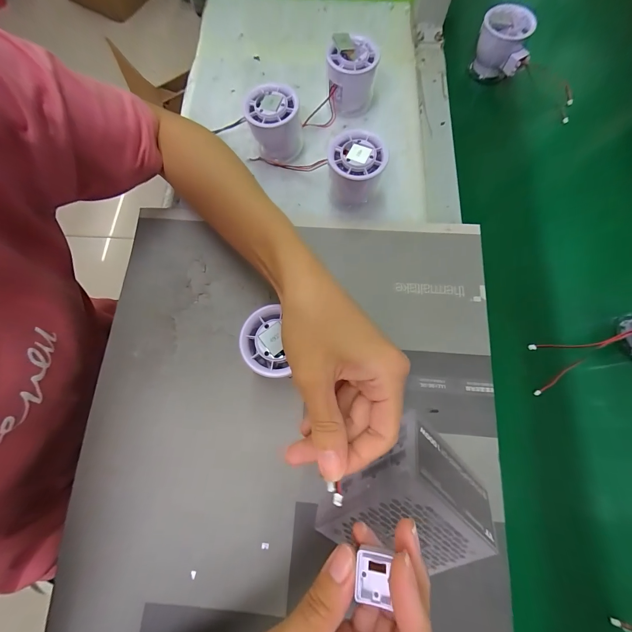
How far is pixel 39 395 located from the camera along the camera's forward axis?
0.813 feet

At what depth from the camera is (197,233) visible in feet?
1.055

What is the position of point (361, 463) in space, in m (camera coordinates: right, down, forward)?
(0.026, 0.085, 0.171)

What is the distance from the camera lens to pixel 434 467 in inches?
9.92

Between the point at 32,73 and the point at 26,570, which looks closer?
the point at 32,73

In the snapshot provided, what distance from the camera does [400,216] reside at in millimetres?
324

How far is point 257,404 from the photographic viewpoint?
28.2cm

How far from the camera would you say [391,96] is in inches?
15.13

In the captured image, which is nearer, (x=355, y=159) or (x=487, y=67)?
(x=355, y=159)

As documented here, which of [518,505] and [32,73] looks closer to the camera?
[32,73]

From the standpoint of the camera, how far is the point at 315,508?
0.247m

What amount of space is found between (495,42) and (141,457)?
1.955 ft

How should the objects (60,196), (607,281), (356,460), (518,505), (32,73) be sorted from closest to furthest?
(356,460) → (32,73) → (60,196) → (518,505) → (607,281)

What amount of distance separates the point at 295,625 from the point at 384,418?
10.2cm

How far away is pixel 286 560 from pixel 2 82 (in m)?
0.380

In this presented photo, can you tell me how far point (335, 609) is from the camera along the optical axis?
0.457ft

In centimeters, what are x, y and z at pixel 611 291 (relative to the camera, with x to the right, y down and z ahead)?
(51.5, -4.2, 51.6)

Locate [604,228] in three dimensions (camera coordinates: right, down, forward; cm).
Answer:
(51.2, -15.5, 52.6)

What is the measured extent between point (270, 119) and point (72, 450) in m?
0.423

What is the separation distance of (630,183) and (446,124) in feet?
1.216

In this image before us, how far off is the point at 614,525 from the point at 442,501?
0.614ft

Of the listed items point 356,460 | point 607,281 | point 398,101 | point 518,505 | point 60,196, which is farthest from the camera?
point 607,281

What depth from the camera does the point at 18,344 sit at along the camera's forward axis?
9.33 inches
